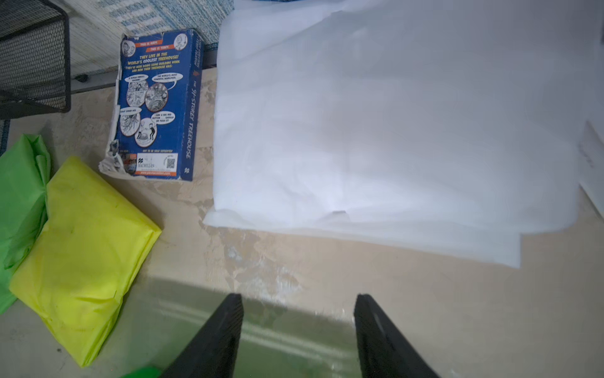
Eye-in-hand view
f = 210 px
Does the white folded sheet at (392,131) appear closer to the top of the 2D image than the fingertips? yes
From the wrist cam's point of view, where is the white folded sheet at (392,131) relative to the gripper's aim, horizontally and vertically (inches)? 3 right, then 2 up
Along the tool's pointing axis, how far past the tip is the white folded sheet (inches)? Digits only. 5
